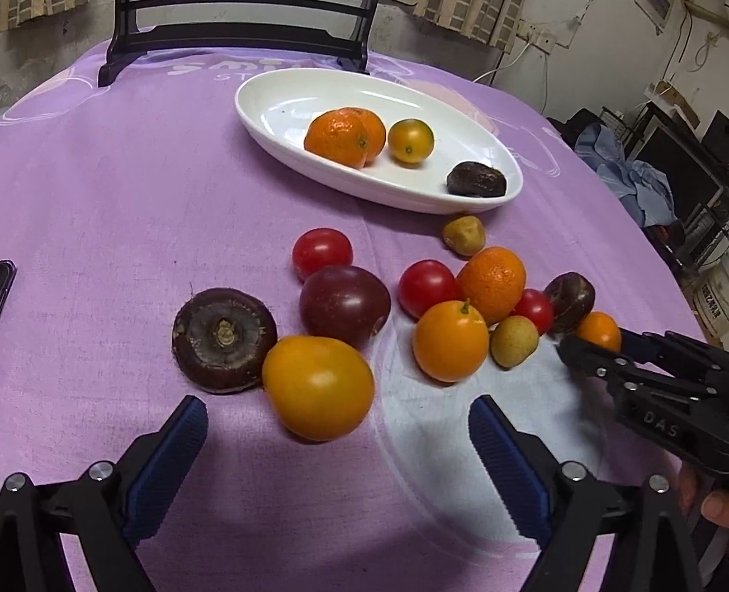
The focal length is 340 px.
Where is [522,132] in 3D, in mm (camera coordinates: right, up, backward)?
(252, 255, -454)

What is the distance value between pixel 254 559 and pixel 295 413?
59 millimetres

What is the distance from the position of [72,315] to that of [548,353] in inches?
10.53

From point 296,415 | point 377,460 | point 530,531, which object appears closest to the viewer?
point 530,531

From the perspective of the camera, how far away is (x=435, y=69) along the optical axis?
53.5 centimetres

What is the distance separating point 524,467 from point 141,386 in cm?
13.8

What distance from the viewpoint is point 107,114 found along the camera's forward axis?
0.22m

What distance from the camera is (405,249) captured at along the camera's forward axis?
8.25 inches

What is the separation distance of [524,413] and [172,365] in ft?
0.57

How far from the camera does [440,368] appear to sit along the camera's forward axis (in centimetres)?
14.5

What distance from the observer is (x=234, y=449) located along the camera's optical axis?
0.373ft

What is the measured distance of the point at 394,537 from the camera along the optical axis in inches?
4.27

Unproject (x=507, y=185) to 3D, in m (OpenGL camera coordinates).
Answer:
(0.121, 0.092, -0.261)

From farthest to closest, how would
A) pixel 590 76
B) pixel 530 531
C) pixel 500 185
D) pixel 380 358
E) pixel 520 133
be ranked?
1. pixel 590 76
2. pixel 520 133
3. pixel 500 185
4. pixel 380 358
5. pixel 530 531

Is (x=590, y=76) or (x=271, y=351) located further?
(x=590, y=76)

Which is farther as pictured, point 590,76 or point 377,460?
point 590,76

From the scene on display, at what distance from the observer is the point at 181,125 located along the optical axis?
0.23 m

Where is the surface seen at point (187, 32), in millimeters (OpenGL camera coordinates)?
(-234, 370, -323)

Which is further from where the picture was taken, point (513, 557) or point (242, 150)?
point (242, 150)

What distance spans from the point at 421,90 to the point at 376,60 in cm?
14.5

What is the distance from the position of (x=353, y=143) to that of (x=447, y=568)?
223mm

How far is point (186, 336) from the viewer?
0.12 metres

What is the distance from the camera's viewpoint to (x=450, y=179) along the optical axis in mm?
244
